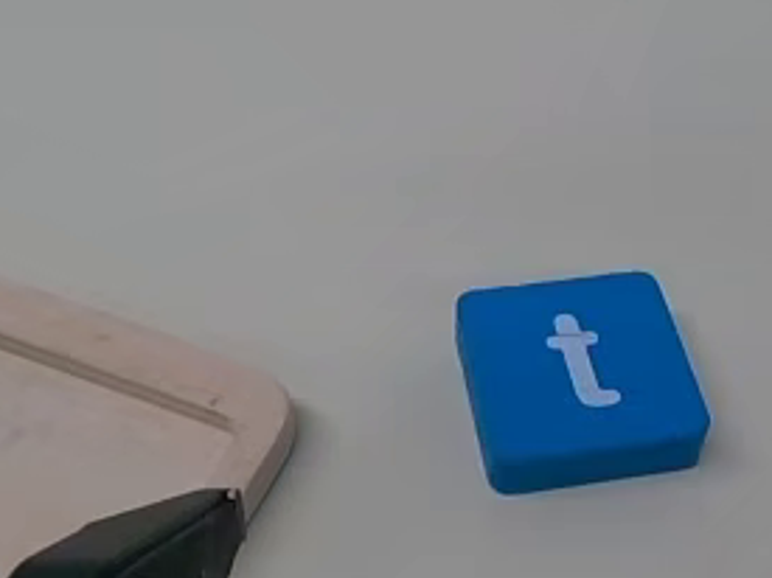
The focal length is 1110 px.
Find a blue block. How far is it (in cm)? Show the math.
Pixel: (585, 394)
Endpoints: (471, 395), (687, 362)
Size in the image = sqrt((687 - 471)**2 + (395 - 362)**2) = 219 px
True size ~ 3.3 cm
Distance from the camera = focal length * true size / size in the image = 1110 * 3.3 / 219 = 16.7 cm
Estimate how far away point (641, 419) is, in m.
0.160
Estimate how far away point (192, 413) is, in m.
0.165
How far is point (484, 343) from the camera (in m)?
0.165
